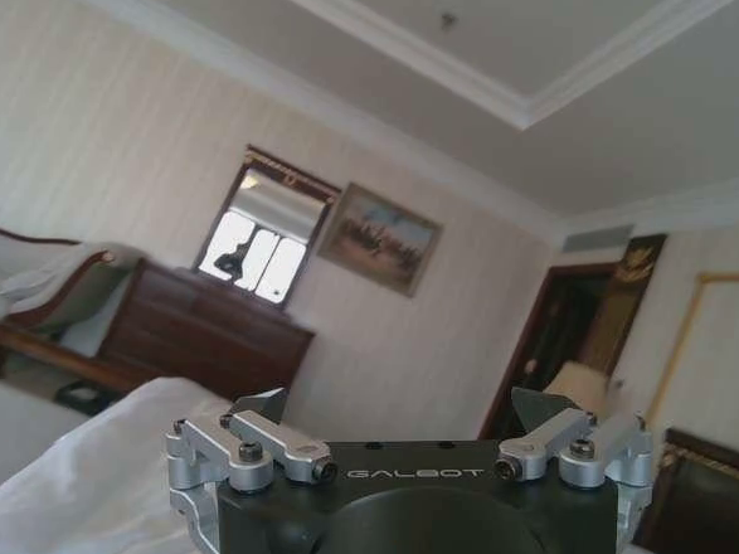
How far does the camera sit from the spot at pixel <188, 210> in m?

3.50 m

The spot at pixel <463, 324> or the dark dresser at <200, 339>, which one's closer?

The dark dresser at <200, 339>

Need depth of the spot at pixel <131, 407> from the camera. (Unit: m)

1.17 m

